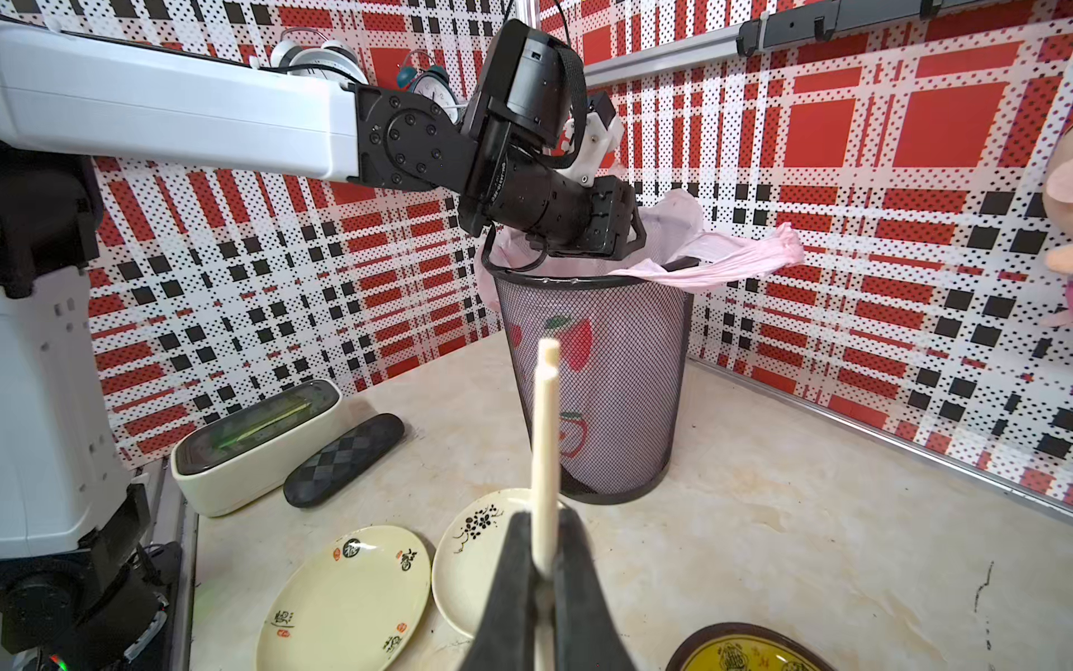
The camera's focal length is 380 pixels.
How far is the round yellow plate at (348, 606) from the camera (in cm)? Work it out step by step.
Physical span ≈ 15.0 cm
Opposite edges: (276, 598), (427, 598)
Span in the image = 427 - 276 = 151 px
Depth = focal length × physical span / span in the image = 380 × 15.0 / 151 = 37.7 cm
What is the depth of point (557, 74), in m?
0.277
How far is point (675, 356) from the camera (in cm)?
38.9
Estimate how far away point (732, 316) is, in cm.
64.6
